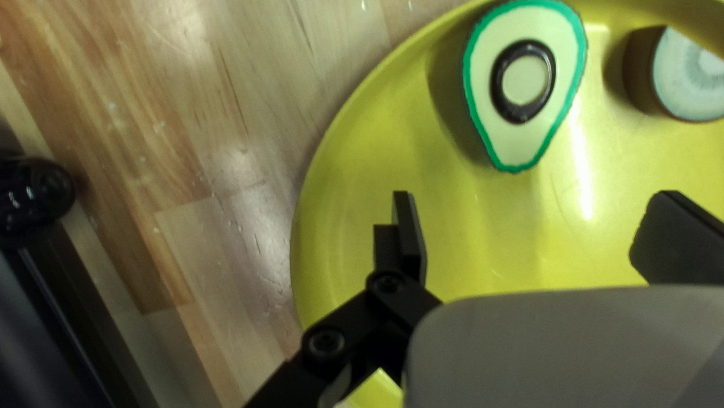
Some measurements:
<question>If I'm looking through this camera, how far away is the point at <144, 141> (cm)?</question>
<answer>19.7 cm</answer>
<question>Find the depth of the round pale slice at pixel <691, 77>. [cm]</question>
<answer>15.9 cm</answer>
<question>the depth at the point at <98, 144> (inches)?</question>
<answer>7.8 in</answer>
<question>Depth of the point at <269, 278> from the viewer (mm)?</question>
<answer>221 mm</answer>
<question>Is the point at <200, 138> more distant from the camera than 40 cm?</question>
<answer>nope</answer>
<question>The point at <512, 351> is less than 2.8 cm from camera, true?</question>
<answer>nope</answer>
